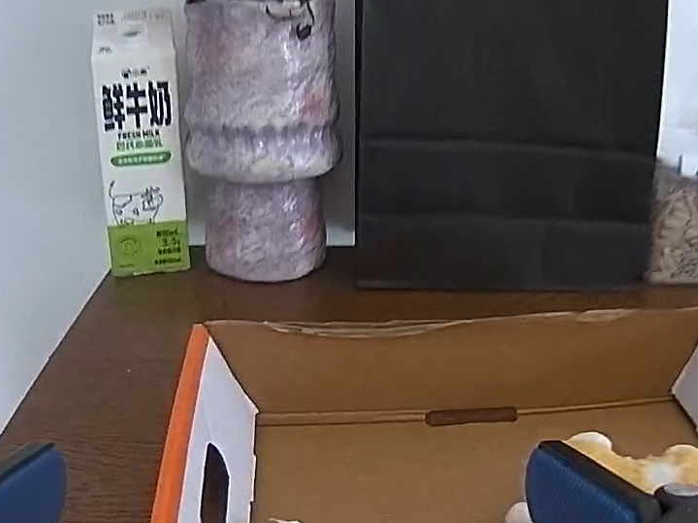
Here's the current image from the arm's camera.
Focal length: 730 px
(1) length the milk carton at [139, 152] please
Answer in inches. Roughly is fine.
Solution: approximately 9 inches
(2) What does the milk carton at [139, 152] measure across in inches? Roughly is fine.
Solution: approximately 3 inches
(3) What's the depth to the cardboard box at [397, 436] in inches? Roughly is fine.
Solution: approximately 17 inches
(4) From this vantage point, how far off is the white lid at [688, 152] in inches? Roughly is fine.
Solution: approximately 22 inches
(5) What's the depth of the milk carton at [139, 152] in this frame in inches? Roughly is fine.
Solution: approximately 24 inches
